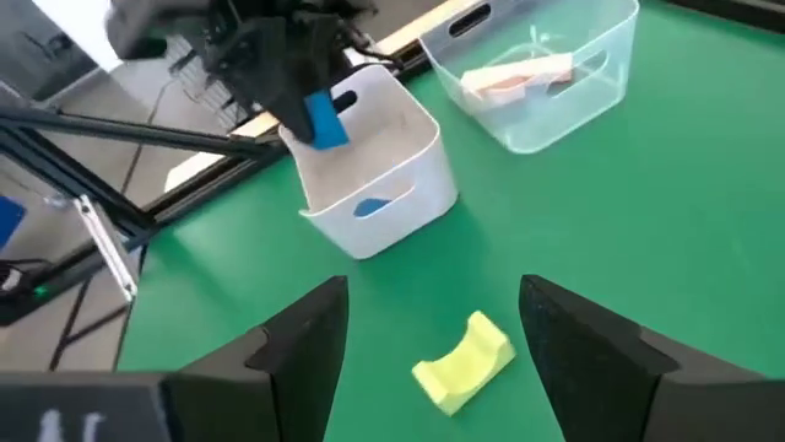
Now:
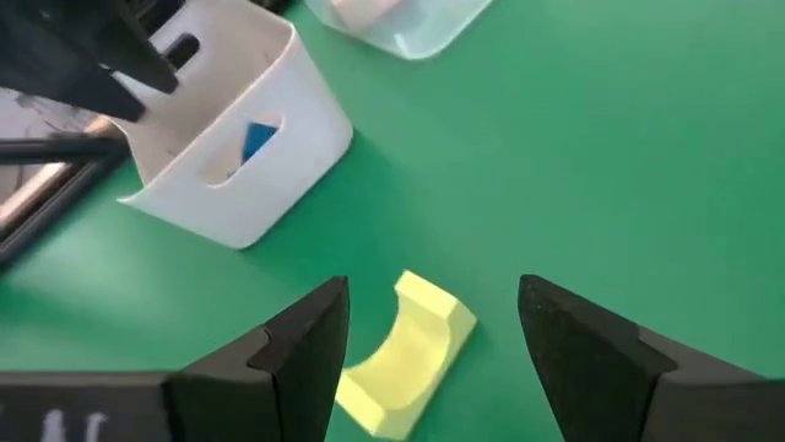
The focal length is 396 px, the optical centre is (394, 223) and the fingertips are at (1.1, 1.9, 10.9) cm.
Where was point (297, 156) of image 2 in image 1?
[416, 208]
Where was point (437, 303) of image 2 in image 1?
[493, 338]
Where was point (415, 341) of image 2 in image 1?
[473, 355]
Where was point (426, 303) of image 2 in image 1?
[486, 335]
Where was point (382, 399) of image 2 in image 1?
[445, 385]
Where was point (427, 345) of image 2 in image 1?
[480, 360]
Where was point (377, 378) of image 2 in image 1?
[444, 372]
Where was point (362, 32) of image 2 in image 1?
[478, 116]
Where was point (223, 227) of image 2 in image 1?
[353, 244]
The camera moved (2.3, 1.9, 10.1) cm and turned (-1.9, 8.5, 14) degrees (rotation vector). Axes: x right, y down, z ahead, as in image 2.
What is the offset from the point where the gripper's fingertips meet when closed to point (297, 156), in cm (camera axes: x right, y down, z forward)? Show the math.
In image 1: (416, 208)
Lens distortion: small
Corrected for the turn = (416, 208) rotated by (1.9, -8.5, -14) degrees = (352, 197)
Parallax in x = 352 - 297 = 55 px
Pixels from centre = 352 - 394 = -42 px
Depth = (focal length × move right - pixels from centre × move ahead) / parallax = (396 × 2.3 - (-42) × 10.1) / 55 = (910.8 - (-424.2)) / 55 = 1335 / 55 = 24.3 cm
Right of the camera = (x - centre x) × depth / focal length = (297 - 394) × 24.3 / 396 = -6.0 cm
Down from the camera = (y - centre y) × depth / focal length = (156 - 223) × 24.3 / 396 = -4.1 cm
From the fingertips = (right, down, depth) - fingertips = (-6.0, -4.1, 24.3) - (1.1, 1.9, 10.9) = (-7.1, -6.0, 13.4) cm
Is that point where the fingertips would close? no
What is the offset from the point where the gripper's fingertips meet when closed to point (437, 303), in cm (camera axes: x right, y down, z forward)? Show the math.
In image 1: (493, 338)
Lens distortion: small
Corrected for the turn = (493, 338) rotated by (1.9, -8.5, -14) degrees = (455, 302)
Parallax in x = 455 - 437 = 18 px
Pixels from centre = 455 - 394 = 61 px
Depth = (focal length × move right - pixels from centre × move ahead) / parallax = (396 × 2.3 - 61 × 10.1) / 18 = (910.8 - 616.1) / 18 = 294.7 / 18 = 16.4 cm
Right of the camera = (x - centre x) × depth / focal length = (437 - 394) × 16.4 / 396 = 1.8 cm
Down from the camera = (y - centre y) × depth / focal length = (303 - 223) × 16.4 / 396 = 3.3 cm
From the fingertips = (right, down, depth) - fingertips = (1.8, 3.3, 16.4) - (1.1, 1.9, 10.9) = (0.7, 1.4, 5.5) cm
Is that point where the fingertips would close? no
